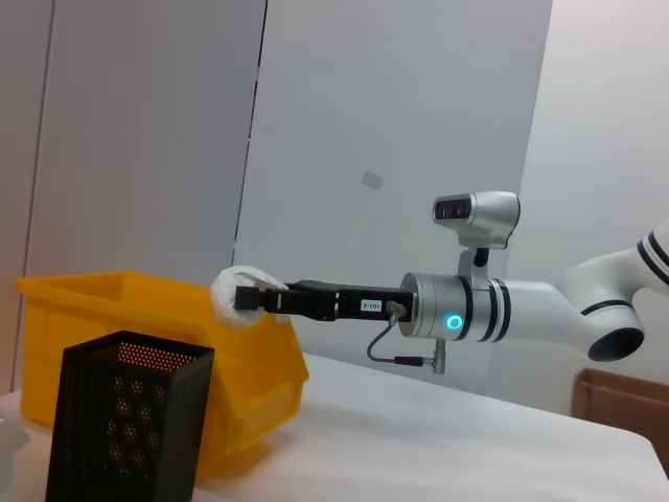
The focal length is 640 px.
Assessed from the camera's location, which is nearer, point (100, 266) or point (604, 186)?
point (100, 266)

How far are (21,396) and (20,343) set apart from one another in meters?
0.070

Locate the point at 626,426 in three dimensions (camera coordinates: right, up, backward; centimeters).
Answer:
(111.6, -64.2, -239.5)

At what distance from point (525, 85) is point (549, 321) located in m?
0.406

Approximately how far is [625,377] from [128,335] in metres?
2.546

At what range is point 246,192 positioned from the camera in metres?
0.976

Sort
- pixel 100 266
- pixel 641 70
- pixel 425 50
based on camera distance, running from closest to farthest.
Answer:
pixel 100 266 < pixel 425 50 < pixel 641 70

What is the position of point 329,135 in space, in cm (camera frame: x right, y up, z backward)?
(0.4, 17.4, -93.5)

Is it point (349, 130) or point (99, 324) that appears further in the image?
point (349, 130)

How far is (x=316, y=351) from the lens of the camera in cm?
95.6

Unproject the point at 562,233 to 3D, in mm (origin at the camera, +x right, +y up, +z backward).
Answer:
(958, 82, -2604)

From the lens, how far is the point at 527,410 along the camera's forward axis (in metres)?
0.806

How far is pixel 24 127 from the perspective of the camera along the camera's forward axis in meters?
0.568

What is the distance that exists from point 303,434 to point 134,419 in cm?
25.8

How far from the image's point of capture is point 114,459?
1.281 ft

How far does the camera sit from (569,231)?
8.522ft

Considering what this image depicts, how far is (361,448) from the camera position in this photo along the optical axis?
23.80 inches

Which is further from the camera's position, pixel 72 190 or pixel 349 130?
pixel 349 130

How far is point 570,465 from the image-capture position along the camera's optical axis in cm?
64.0

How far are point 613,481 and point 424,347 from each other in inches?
13.15

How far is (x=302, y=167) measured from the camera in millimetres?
949

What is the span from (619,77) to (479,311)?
2283 mm

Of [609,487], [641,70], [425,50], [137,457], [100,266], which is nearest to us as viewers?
[137,457]
